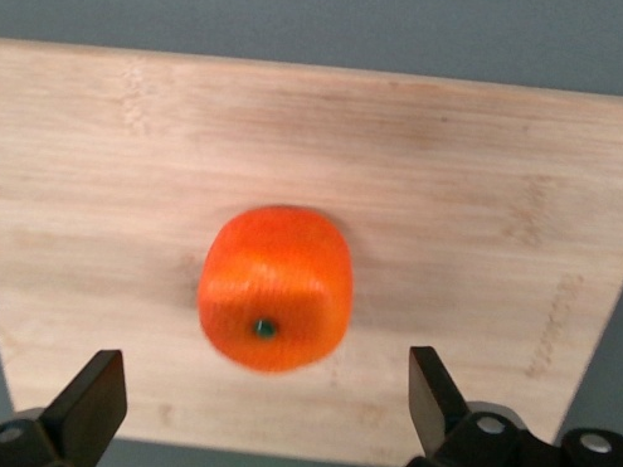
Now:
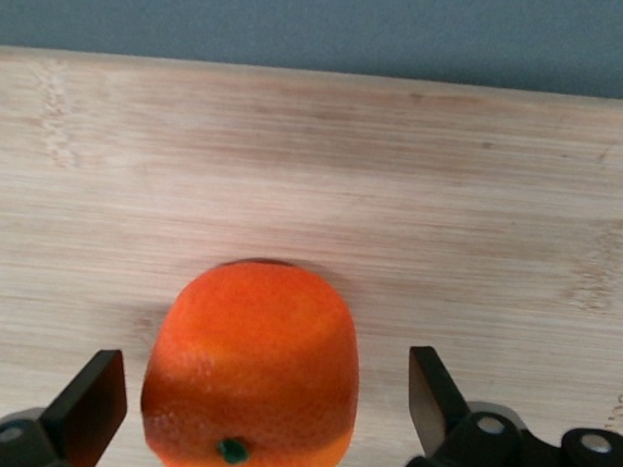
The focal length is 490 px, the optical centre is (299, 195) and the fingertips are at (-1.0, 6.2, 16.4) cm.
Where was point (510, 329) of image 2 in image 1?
[466, 260]
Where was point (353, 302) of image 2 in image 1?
[349, 239]
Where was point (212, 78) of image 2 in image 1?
[248, 70]
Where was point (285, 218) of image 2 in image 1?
[299, 173]
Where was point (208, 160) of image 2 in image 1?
[244, 130]
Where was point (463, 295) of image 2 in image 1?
[430, 233]
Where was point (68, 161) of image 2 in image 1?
[140, 131]
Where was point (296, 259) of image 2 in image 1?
[307, 206]
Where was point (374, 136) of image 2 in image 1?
[364, 113]
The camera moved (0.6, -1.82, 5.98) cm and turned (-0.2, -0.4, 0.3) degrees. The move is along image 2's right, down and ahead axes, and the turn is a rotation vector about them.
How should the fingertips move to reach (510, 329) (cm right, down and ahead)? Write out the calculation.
Match in image 1: (466, 260)
Lens distortion: small
Without the rotation = (466, 260) rotated by (0.2, 0.4, -0.3) degrees = (470, 258)
Shift in y = 258 − 329 = -71 px
Pixels from centre = 258 − 195 = 63 px
Depth = (focal length × move down − pixels from centre × move ahead) ÷ shift = (490 × (-1.82) − 63 × 5.98) ÷ (-71) = (-891.8 − 376.74) ÷ (-71) = -1268.54 ÷ (-71) = 17.9 cm
Right of the camera = (x − centre x) × depth ÷ focal length = (510 − 299) × 17.9 ÷ 490 = 7.7 cm
Down from the camera = (y − centre y) × depth ÷ focal length = (329 − 195) × 17.9 ÷ 490 = 4.9 cm
From the fingertips = (right, down, depth) − fingertips = (7.7, 4.9, 17.9) − (-1.0, 6.2, 16.4) = (8.7, -1.3, 1.5) cm
Between the fingers? no
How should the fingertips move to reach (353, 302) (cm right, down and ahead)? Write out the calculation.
Match in image 1: (349, 239)
Lens distortion: small
Without the rotation = (349, 239) rotated by (0.2, 0.4, -0.3) degrees = (353, 237)
Shift in y = 237 − 302 = -65 px
Pixels from centre = 237 − 195 = 42 px
Depth = (focal length × move down − pixels from centre × move ahead) ÷ shift = (490 × (-1.82) − 42 × 5.98) ÷ (-65) = (-891.8 − 251.16) ÷ (-65) = -1142.96 ÷ (-65) = 17.6 cm
Right of the camera = (x − centre x) × depth ÷ focal length = (353 − 299) × 17.6 ÷ 490 = 1.9 cm
Down from the camera = (y − centre y) × depth ÷ focal length = (302 − 195) × 17.6 ÷ 490 = 3.8 cm
From the fingertips = (right, down, depth) − fingertips = (1.9, 3.8, 17.6) − (-1.0, 6.2, 16.4) = (2.9, -2.4, 1.2) cm
Between the fingers? no
